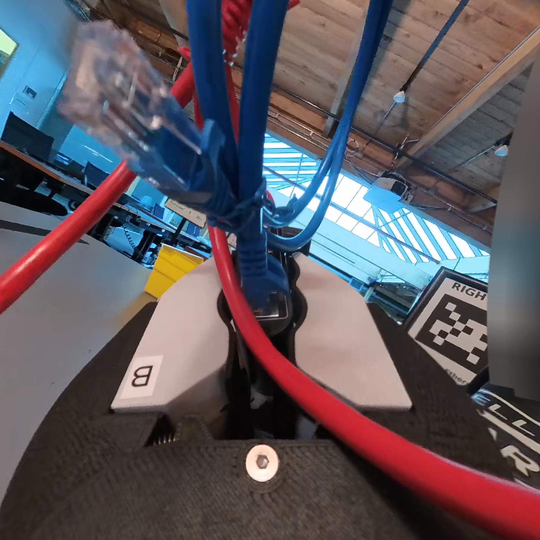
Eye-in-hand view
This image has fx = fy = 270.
the spot at 146,410-to-spot at 185,326 depth gap (metres):
0.02
nearest to cam (the spot at 435,87|the spot at 79,386):
spot at 79,386
distance between the spot at 185,326 and the spot at 310,0 (metres):
3.86
depth order the spot at 15,41 vs the spot at 57,71 - farther:
spot at 57,71
the spot at 310,0 depth (from camera) (metres):
2.80
direct distance the spot at 435,87–the spot at 57,71 (metres):
5.59
